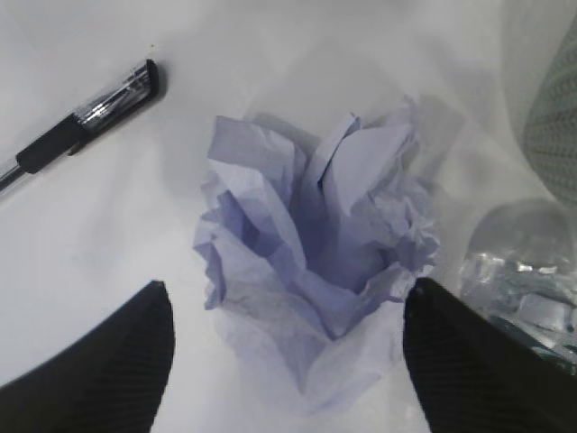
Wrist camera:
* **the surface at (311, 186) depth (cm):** 17
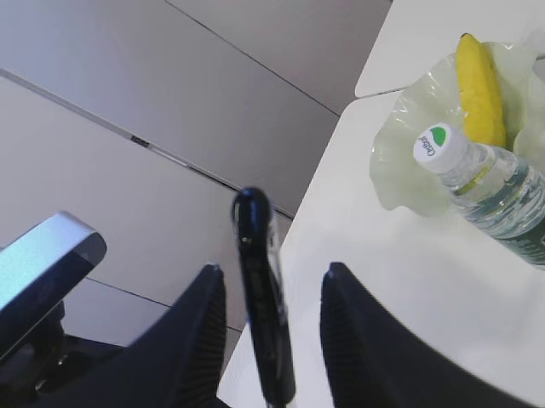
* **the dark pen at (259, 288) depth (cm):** 10
